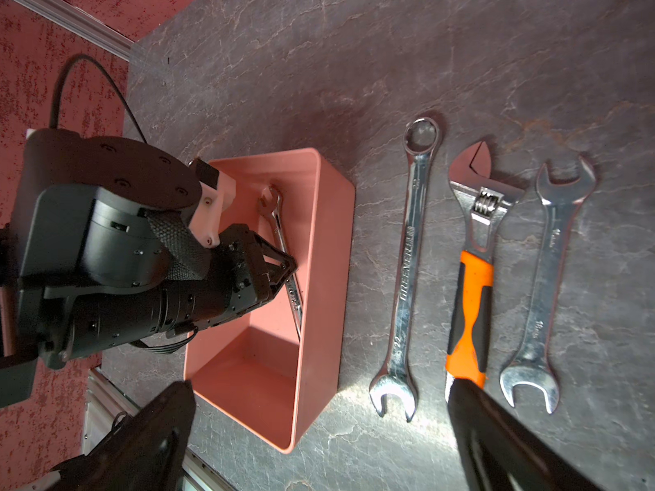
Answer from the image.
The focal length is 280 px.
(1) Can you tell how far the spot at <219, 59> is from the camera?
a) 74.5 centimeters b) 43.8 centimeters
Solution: b
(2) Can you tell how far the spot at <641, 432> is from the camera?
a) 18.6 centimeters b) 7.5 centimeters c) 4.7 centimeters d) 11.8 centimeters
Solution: a
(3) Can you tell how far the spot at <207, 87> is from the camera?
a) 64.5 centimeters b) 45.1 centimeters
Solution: b
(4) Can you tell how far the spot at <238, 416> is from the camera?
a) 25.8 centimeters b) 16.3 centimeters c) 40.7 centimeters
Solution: a
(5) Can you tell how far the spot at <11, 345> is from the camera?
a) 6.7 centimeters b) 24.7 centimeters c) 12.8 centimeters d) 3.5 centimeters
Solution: c
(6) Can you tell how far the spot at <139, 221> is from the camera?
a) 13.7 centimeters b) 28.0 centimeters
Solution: a
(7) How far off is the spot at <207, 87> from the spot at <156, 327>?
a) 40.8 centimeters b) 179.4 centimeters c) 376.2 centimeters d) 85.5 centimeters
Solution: a
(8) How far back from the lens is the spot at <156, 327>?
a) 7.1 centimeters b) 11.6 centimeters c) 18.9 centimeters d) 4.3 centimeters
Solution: c
